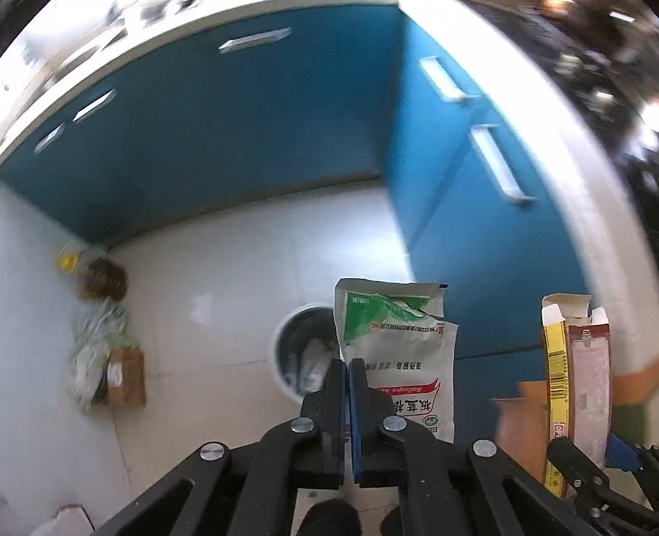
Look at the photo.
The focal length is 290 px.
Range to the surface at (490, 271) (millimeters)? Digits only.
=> 460
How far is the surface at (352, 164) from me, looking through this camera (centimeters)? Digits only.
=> 96.3
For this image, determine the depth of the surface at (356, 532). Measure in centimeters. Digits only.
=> 52.3
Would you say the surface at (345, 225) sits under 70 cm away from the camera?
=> No
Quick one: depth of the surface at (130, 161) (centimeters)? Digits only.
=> 66.6
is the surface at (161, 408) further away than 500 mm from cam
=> Yes
